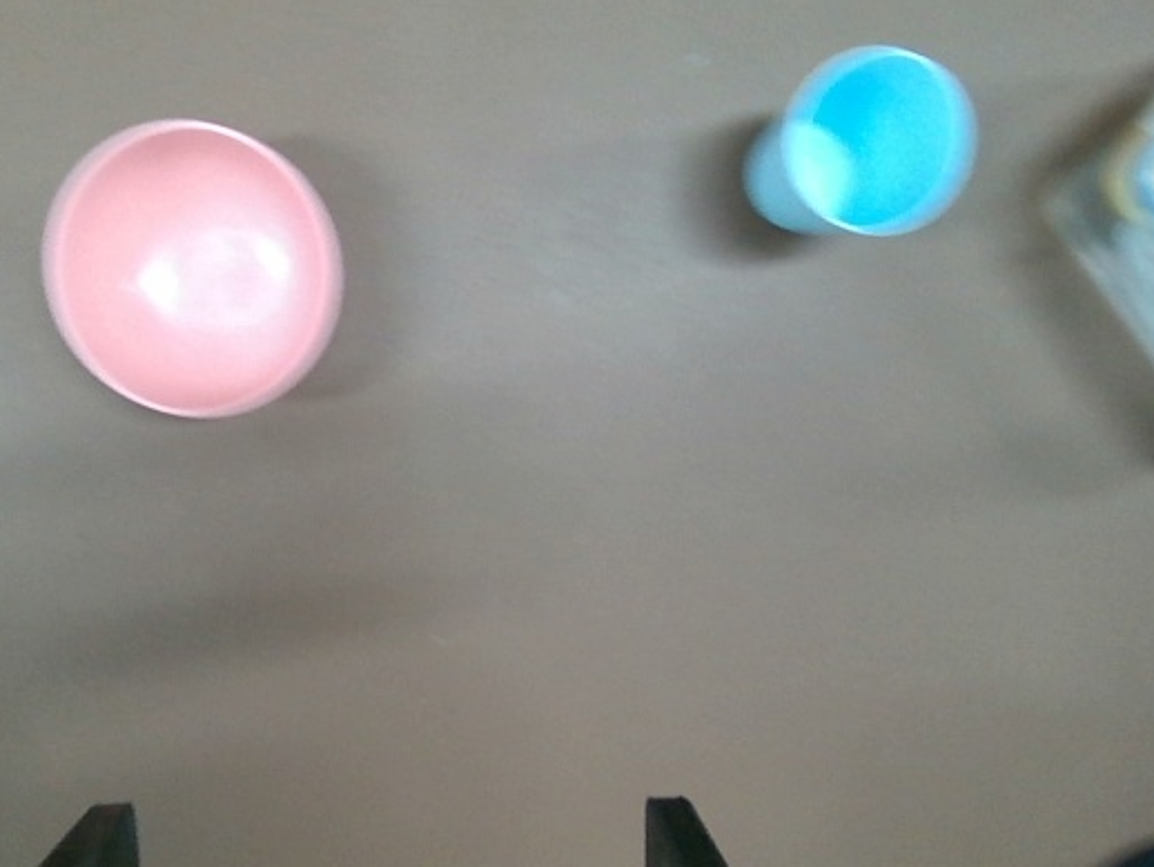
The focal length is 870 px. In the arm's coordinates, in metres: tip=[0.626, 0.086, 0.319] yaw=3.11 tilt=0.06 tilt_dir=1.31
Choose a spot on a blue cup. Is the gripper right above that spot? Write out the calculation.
Blue cup: at (872, 148)
Going straight down, the gripper lands at: (435, 505)
Gap right in the image ≈ 0.220 m
Gap up in the image ≈ 0.182 m
Image right, in the arm's axes = (cos(yaw), sin(yaw)) = (cos(3.11), sin(3.11)) = (-1.000, 0.032)
Image up, in the arm's axes = (-sin(yaw), cos(yaw)) = (-0.032, -1.000)
Move = gap right · image right + gap up · image up = 0.220 · (-1.000, 0.032) + 0.182 · (-0.032, -1.000) = (-0.226, -0.175) m
Goal = tip + move = (0.626, 0.086) + (-0.226, -0.175) = (0.400, -0.089) m
Distance to move = √((-0.226)² + (-0.175)²) = 0.286 m
Lined up (within 0.02 m)? 0.286 ≥ 0.02, so no
